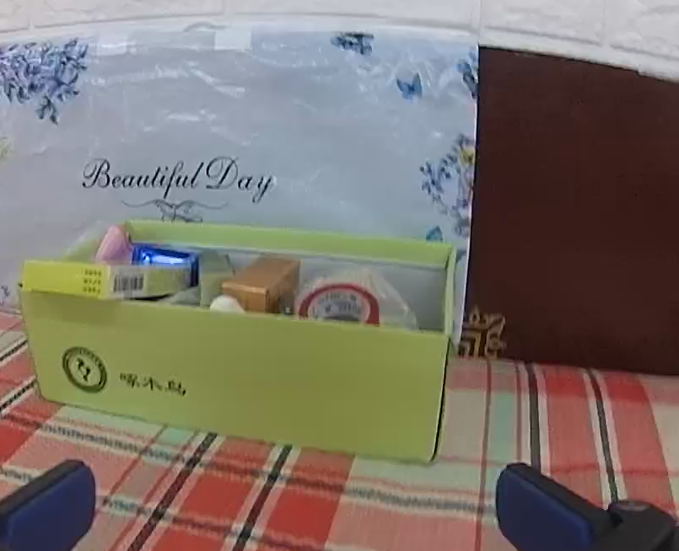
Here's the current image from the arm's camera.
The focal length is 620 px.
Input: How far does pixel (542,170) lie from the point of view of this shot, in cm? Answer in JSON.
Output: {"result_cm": 45.3}
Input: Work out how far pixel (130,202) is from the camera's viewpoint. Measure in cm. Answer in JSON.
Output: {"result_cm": 51.7}
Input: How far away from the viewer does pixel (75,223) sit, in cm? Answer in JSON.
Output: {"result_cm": 53.3}
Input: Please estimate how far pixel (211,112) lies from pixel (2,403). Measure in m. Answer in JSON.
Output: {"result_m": 0.275}
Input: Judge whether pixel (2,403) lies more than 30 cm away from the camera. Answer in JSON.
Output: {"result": true}
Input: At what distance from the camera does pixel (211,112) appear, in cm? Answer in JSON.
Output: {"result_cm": 48.0}
